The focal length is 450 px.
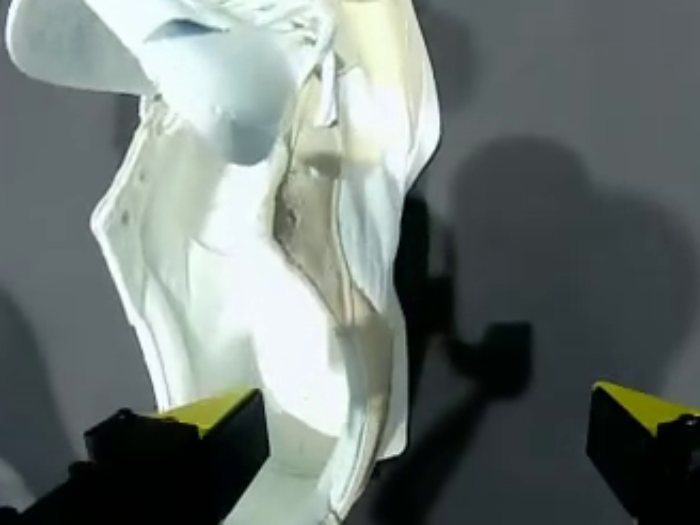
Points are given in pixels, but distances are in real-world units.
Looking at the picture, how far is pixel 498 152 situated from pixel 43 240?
11.47 inches

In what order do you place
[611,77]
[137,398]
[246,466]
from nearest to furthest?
[246,466]
[611,77]
[137,398]

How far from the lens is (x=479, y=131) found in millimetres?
207

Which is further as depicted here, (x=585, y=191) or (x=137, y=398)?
(x=137, y=398)

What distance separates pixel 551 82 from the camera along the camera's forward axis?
0.654 ft

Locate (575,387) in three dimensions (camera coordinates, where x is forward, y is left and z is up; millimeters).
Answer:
(202, -111, -65)

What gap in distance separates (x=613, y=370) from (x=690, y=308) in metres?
0.055

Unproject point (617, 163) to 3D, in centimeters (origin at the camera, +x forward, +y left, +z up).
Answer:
(19.5, -13.3, 4.9)

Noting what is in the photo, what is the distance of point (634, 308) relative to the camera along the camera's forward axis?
0.641 ft

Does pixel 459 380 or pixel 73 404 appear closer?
pixel 459 380

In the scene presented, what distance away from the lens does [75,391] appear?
257 mm

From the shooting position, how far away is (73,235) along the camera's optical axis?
0.830 feet

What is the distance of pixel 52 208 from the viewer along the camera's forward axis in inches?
10.10

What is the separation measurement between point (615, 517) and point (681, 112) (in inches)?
9.30

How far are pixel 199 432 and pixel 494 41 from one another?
0.710 ft

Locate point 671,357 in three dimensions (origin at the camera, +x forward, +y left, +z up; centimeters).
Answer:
(19.1, -16.6, -5.4)

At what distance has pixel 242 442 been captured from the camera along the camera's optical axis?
99 mm

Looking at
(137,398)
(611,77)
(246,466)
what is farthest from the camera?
(137,398)

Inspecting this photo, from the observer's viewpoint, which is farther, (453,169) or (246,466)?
(453,169)

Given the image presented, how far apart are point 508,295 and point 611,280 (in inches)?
2.12

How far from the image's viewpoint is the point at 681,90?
18.5cm

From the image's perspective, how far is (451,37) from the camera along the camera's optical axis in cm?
20.8

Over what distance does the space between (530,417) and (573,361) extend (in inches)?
1.41
